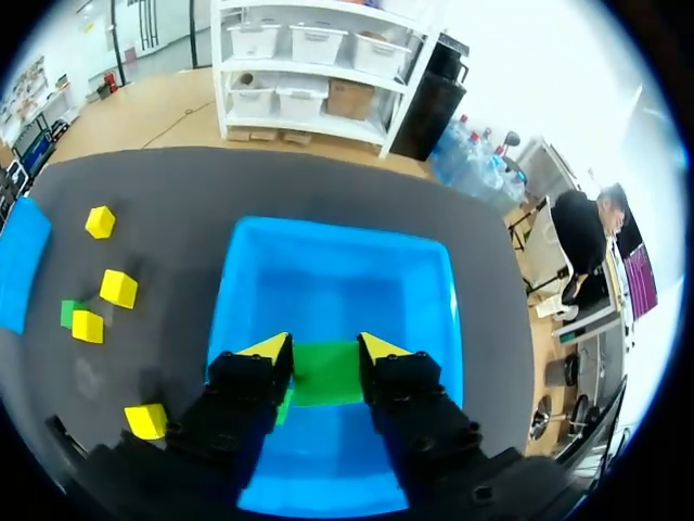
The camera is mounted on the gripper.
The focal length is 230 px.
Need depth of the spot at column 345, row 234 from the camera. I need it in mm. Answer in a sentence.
From the lens, the spot at column 345, row 234 is about 165 millimeters away.
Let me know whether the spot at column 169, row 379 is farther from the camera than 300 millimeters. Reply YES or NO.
NO
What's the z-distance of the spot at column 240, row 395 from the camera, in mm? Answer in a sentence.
Relative to the camera, the spot at column 240, row 395 sits at a depth of 64 millimeters.
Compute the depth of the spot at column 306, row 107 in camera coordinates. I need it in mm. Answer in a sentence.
The spot at column 306, row 107 sits 1134 millimeters from the camera.
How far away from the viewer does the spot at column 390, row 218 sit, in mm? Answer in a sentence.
The z-distance from the camera to the spot at column 390, row 218 is 277 millimeters.
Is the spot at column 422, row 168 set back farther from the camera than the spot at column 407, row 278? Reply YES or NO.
YES
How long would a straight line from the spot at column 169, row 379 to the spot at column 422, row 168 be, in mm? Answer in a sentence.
Measured point to point, the spot at column 169, row 379 and the spot at column 422, row 168 are 1724 millimeters apart.
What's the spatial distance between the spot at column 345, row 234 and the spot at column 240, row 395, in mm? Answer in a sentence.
The distance of the spot at column 345, row 234 from the spot at column 240, row 395 is about 126 millimeters.
